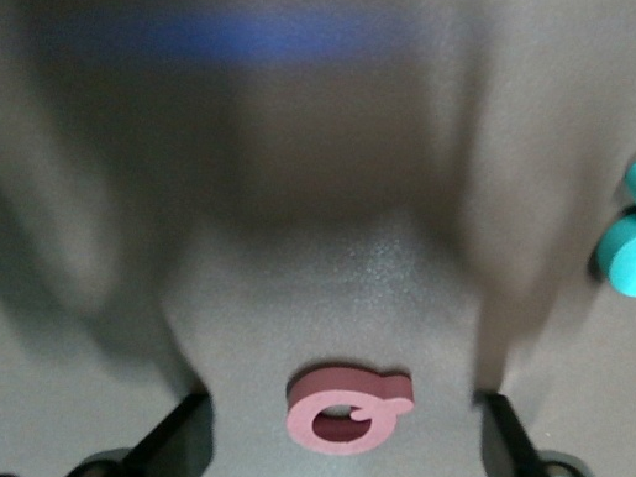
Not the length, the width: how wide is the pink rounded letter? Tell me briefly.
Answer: Looks like 3.5 centimeters.
